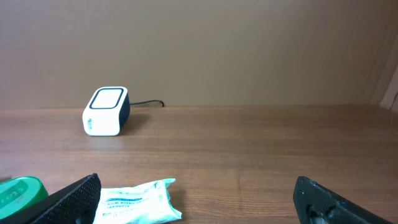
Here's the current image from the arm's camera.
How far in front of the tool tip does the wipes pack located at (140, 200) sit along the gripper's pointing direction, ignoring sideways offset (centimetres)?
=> 13.0 centimetres
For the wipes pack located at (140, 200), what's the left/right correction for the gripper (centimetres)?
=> 8.0 centimetres left
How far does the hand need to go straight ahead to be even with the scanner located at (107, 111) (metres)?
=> 0.356 metres
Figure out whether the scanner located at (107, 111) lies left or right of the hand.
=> left
